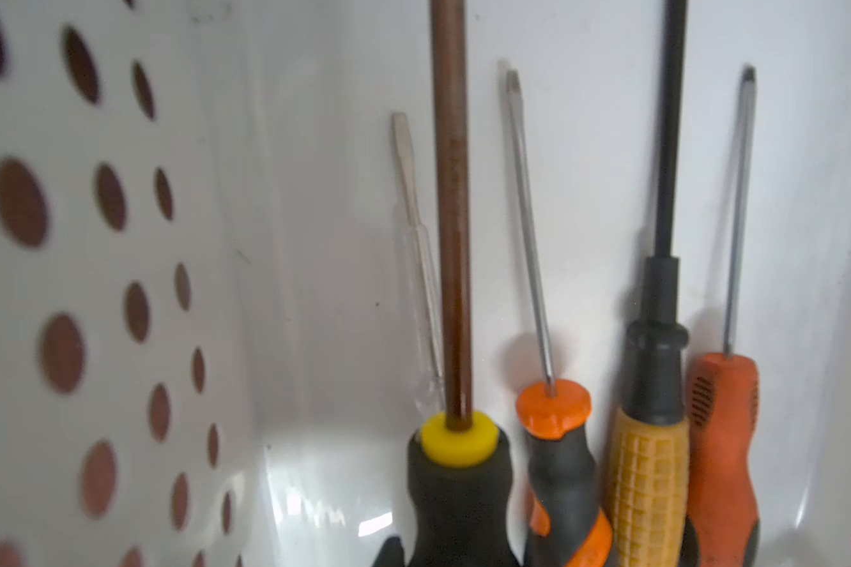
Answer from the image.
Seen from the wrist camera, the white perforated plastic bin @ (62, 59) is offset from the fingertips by 5.0 centimetres left.
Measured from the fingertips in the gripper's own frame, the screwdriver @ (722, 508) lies 8.1 centimetres right, 2.8 centimetres down and 3.2 centimetres forward.
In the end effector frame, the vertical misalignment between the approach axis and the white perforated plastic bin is 8.9 centimetres up.
